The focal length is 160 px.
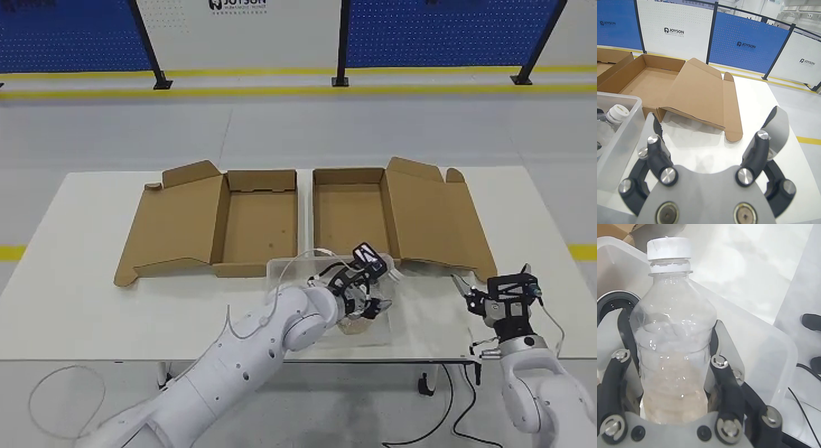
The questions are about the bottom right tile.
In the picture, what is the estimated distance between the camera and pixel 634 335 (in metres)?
0.10

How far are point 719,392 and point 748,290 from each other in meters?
0.21

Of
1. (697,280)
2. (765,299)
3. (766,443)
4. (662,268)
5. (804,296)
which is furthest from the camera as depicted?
(804,296)

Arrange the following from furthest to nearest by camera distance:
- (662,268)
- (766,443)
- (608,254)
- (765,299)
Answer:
(765,299), (608,254), (662,268), (766,443)

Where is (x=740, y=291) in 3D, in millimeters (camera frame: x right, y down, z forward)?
(47, -68, 255)

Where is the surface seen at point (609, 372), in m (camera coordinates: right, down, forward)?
(-0.053, 0.021, 0.077)

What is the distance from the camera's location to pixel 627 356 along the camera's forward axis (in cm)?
8.7

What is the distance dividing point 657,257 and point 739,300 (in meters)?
0.18

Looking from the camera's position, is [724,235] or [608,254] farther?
[724,235]

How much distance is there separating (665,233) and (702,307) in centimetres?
20.5

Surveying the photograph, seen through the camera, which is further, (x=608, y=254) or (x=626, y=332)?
(x=608, y=254)

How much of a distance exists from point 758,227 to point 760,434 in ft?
1.08

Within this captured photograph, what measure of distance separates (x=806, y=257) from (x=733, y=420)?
157.1cm

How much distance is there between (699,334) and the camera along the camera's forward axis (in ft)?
0.35

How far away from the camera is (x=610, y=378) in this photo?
0.245 feet

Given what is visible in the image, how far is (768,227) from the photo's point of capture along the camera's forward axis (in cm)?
29.7

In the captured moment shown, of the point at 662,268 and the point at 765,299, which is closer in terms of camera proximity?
the point at 662,268

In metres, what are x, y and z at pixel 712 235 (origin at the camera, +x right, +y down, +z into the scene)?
(0.007, -0.169, 0.259)

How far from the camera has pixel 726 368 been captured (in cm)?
9.5

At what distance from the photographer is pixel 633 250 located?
121 millimetres

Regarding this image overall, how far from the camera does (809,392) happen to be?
3.540 ft

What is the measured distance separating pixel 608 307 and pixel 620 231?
0.09 m

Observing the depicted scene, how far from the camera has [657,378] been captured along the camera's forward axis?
0.11 meters
